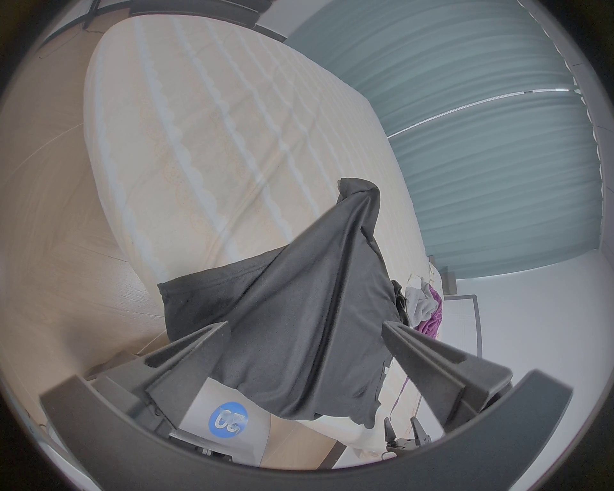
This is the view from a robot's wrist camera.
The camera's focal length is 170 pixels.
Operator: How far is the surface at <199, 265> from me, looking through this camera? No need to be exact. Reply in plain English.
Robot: Depth: 14 centimeters.
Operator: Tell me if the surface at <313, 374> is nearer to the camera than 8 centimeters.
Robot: No
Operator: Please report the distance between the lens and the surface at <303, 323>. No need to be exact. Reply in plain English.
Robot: Roughly 21 centimeters.
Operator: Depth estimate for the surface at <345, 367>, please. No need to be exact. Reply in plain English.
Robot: 26 centimeters from the camera.
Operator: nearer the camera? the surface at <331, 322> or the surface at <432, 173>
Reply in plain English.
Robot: The surface at <331, 322> is closer to the camera.
